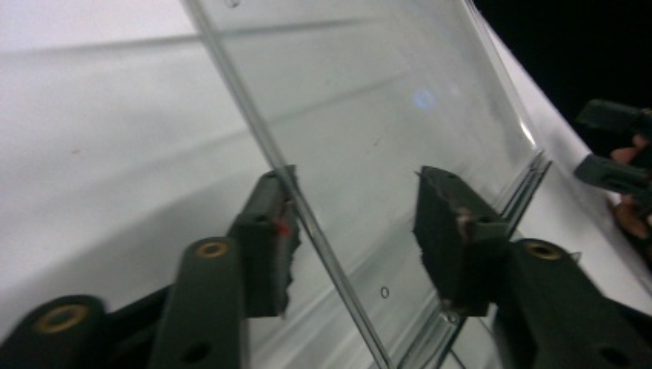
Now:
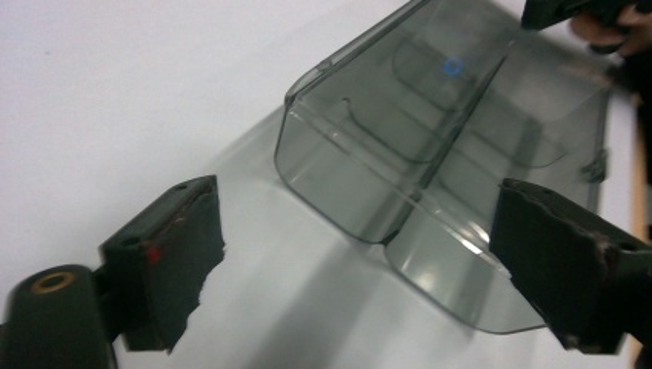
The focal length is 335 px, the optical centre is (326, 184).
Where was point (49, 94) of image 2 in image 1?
[61, 226]
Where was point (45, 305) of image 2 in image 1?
on the gripper
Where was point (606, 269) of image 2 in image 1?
on the gripper
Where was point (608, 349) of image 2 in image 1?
on the gripper
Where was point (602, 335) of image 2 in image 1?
on the gripper
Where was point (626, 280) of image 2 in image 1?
on the gripper
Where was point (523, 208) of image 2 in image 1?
on the gripper
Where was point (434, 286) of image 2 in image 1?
out of view
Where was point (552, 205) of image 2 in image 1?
on the gripper
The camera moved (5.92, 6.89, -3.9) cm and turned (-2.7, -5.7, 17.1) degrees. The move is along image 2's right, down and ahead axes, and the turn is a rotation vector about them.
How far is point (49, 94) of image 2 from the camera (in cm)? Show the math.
Match in image 1: (61, 226)
Lens distortion: small
Corrected for the turn = (61, 226) rotated by (2.7, 5.7, -17.1) degrees = (133, 274)
Parallax in y = 274 - 94 = 180 px
Pixels from centre = 274 - 184 = 90 px
Depth = (focal length · move down - pixels from centre · move ahead) / parallax = (335 · 6.89 - 90 · (-3.9)) / 180 = (2308.15 - (-351)) / 180 = 2659.15 / 180 = 14.8 cm
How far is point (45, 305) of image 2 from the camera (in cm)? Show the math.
Match in image 1: it moves with the camera, so can't triangulate
Estimated depth ≈ 5.7 cm
